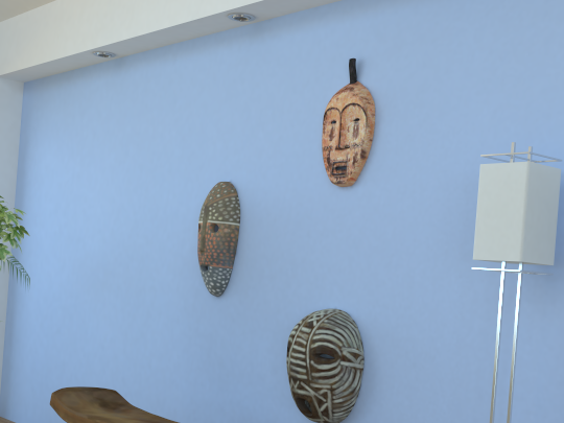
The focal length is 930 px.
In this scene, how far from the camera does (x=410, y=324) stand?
11.2 feet

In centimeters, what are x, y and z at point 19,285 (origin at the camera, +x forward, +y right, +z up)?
(587, -169, -48)

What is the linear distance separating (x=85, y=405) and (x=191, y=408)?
0.70 metres

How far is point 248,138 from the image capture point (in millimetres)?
4254

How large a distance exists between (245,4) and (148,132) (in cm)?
111

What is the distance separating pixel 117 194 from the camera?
5.06m

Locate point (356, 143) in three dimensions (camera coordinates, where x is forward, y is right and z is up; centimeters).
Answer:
(368, 29, 26)

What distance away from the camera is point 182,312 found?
14.8 feet

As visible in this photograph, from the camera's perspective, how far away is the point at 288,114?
406 centimetres

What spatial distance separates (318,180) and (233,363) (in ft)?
3.10

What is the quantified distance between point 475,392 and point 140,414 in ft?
4.61

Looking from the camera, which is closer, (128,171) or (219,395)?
(219,395)

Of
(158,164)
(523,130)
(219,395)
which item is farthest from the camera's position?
(158,164)

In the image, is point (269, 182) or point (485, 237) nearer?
point (485, 237)

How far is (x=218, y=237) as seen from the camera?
4.21 m

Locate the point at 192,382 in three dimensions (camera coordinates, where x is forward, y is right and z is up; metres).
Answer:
(4.38, -0.43, -0.82)

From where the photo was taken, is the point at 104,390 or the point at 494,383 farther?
the point at 104,390

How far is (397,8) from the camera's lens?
3651 mm

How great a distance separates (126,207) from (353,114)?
68.3 inches

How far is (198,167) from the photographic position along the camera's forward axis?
14.8 ft

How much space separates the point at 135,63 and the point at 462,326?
8.51 ft

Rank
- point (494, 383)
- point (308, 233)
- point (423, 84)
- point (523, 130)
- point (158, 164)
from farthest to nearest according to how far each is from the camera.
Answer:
point (158, 164)
point (308, 233)
point (423, 84)
point (523, 130)
point (494, 383)

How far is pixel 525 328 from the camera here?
3.06 m
